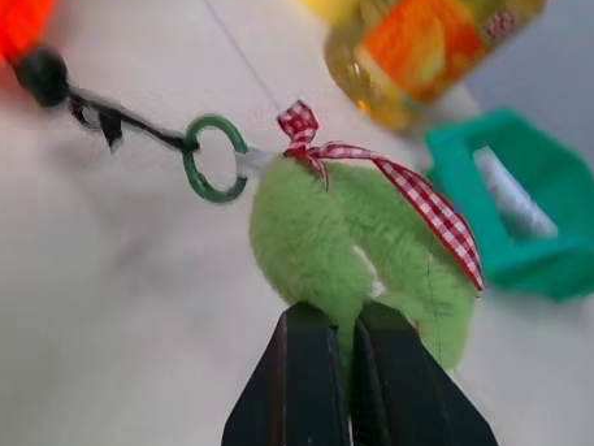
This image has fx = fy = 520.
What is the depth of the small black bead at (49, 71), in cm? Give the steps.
True span ~ 1.5 cm
Opposite edges: (29, 91), (63, 59)
Apparent span = sqrt((63 - 29)**2 + (91 - 59)**2) = 47 px
Depth = focal length * true span / apparent span = 520 * 1.5 / 47 = 16.6 cm
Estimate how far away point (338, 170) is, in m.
0.117
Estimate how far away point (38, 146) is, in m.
0.191
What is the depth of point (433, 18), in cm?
34.8
